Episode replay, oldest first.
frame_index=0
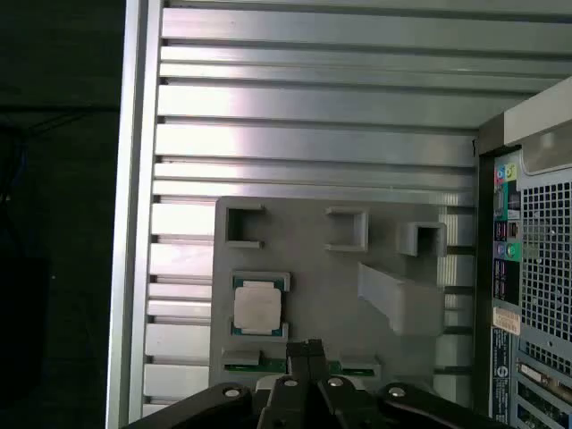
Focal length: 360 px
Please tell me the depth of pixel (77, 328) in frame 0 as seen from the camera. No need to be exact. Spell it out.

One hundred nineteen centimetres.

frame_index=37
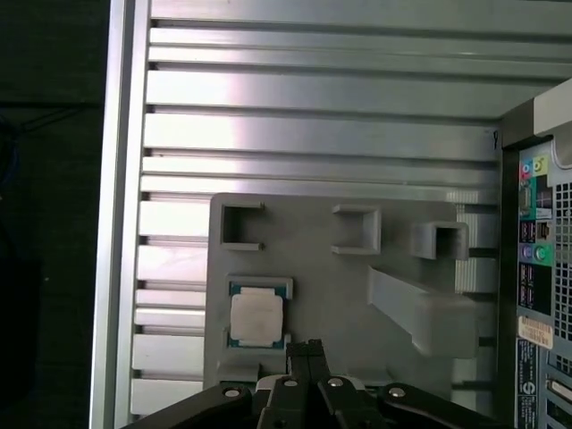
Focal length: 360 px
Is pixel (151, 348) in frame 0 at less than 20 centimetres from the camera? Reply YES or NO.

NO.

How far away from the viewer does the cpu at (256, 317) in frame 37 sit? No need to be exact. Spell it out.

Twenty-nine centimetres.

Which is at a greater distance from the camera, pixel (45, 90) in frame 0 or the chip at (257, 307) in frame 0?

Pixel (45, 90) in frame 0.

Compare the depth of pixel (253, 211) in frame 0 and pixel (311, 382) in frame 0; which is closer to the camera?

Pixel (311, 382) in frame 0.

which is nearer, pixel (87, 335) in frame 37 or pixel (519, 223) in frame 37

Pixel (519, 223) in frame 37.

